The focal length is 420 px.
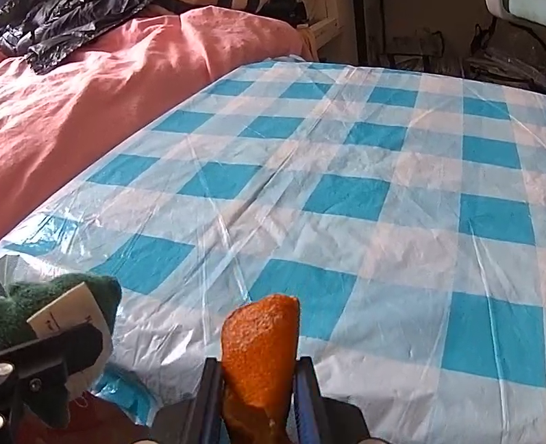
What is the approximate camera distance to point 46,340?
132 mm

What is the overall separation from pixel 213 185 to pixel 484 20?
5.266 feet

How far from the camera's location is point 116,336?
0.22m

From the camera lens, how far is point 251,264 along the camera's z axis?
257mm

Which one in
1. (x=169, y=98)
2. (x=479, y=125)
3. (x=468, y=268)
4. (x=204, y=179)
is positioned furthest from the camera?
(x=169, y=98)

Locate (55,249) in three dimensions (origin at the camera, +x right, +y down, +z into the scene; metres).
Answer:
(-0.168, 0.018, 0.295)

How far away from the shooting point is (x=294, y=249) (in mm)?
266

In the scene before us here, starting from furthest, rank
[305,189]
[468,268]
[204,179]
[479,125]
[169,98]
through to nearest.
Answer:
[169,98]
[479,125]
[204,179]
[305,189]
[468,268]

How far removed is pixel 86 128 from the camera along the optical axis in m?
0.45

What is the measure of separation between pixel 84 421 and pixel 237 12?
0.75 meters

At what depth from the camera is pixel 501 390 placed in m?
0.16

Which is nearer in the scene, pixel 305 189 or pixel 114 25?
pixel 305 189

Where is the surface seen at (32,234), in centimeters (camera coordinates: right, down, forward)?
(-20.4, 0.6, 31.8)

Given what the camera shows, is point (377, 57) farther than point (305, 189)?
Yes

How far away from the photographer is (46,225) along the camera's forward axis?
329mm

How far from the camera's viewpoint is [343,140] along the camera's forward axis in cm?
39.2

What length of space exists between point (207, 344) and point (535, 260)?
0.671 ft

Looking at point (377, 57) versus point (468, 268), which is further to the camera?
point (377, 57)

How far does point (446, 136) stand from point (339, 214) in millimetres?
169

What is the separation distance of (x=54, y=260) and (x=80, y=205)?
0.08 m

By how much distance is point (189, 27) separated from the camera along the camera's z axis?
0.71m

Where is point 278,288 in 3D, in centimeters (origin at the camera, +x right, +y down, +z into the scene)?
(0.3, 3.8, 23.7)

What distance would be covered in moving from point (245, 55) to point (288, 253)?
0.52 metres
